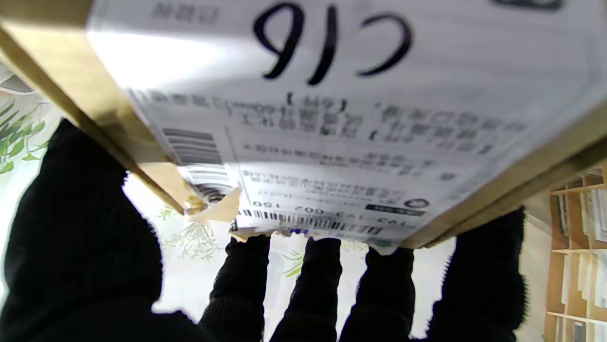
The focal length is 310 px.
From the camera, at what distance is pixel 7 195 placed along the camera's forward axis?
0.51 m

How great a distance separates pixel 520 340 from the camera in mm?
541

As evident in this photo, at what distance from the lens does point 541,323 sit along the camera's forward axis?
0.55m

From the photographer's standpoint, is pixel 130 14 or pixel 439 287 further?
pixel 439 287

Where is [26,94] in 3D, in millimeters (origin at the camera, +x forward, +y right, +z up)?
(638, -602, 165)

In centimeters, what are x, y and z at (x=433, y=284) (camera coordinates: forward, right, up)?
(55.4, 22.9, -20.0)

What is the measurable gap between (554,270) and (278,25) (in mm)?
732

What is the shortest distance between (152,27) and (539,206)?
0.75 m

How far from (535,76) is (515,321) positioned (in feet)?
0.24

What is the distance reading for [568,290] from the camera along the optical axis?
562 millimetres

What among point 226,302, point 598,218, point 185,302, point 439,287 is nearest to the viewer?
point 226,302

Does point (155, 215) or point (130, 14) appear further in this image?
point (155, 215)

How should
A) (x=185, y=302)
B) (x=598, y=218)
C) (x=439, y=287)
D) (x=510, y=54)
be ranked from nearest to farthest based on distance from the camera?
(x=510, y=54)
(x=185, y=302)
(x=439, y=287)
(x=598, y=218)

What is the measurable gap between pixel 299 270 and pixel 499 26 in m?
0.54

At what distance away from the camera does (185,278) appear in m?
0.53

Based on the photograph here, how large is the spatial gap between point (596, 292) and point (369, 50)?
760 mm

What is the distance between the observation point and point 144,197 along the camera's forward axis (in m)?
0.57

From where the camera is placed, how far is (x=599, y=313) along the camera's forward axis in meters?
0.54

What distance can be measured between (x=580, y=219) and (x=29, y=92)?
45.49 inches

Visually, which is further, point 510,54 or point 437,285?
point 437,285

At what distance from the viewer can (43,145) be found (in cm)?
53.5

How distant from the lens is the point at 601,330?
0.53 meters

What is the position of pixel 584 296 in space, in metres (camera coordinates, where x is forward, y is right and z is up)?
(0.557, 0.495, -0.221)
